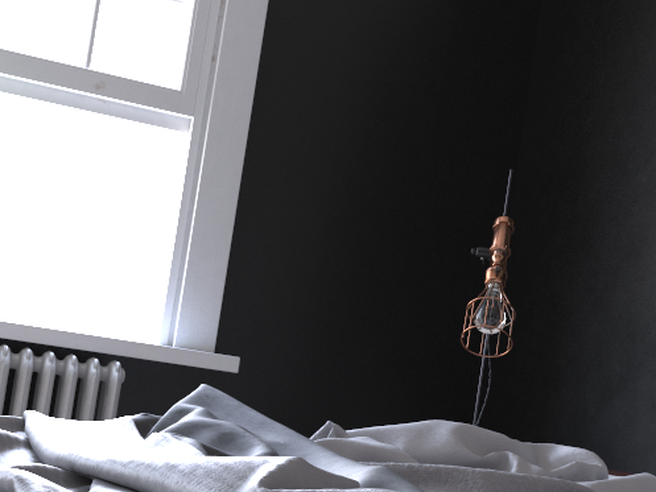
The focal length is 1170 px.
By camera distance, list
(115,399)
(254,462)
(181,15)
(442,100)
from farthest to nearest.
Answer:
1. (442,100)
2. (181,15)
3. (115,399)
4. (254,462)

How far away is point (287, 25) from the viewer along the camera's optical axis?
5.38m

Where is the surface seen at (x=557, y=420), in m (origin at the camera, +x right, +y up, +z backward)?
(0.98, -0.75, -4.95)

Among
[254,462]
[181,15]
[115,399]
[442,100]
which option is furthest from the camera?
[442,100]

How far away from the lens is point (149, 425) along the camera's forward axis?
91.1 inches

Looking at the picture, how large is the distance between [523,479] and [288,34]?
11.8ft

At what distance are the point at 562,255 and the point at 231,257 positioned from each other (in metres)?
1.47

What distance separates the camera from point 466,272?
18.4ft

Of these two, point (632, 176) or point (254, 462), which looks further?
point (632, 176)

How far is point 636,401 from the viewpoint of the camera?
445 cm

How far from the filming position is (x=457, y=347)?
5.58 meters

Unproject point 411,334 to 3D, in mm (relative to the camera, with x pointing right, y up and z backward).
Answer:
(393, -418, -5501)

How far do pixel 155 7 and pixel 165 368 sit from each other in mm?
1544

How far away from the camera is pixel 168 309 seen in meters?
5.01

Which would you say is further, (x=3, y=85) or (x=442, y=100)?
(x=442, y=100)

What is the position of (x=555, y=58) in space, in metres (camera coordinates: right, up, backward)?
(1.07, 0.88, -5.60)

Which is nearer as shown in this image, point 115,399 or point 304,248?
point 115,399

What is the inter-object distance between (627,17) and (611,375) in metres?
1.55

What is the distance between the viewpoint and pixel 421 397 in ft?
18.0

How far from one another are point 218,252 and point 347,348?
31.0 inches

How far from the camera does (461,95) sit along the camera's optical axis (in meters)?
5.66

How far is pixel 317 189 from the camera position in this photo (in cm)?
538

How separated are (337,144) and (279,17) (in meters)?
0.62
